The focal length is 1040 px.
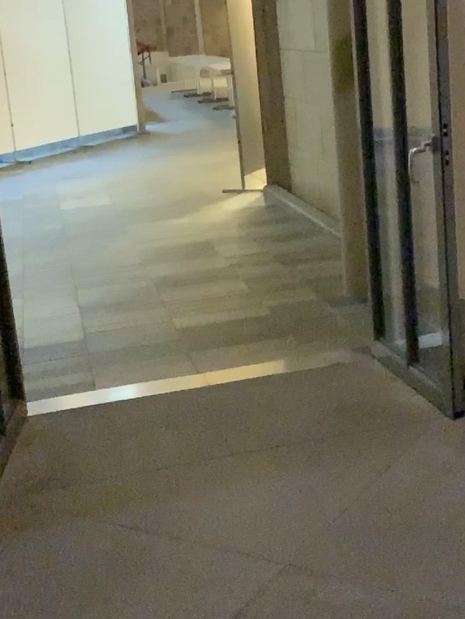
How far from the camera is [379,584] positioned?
2866 millimetres

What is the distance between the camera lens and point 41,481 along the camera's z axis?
372 centimetres

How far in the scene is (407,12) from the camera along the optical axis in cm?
396

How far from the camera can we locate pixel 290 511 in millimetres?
3316

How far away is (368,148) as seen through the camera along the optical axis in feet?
14.9

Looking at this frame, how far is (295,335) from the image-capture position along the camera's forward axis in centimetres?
491

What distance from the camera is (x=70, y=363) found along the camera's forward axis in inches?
188

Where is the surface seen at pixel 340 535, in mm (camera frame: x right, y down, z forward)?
(319, 665, 3137)

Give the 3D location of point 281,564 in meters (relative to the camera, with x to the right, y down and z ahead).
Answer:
(0.14, 0.72, 3.02)

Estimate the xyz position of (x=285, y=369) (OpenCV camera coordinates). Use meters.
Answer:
(0.23, 0.25, 4.51)

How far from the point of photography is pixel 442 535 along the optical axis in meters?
3.07

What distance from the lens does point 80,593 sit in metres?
3.00
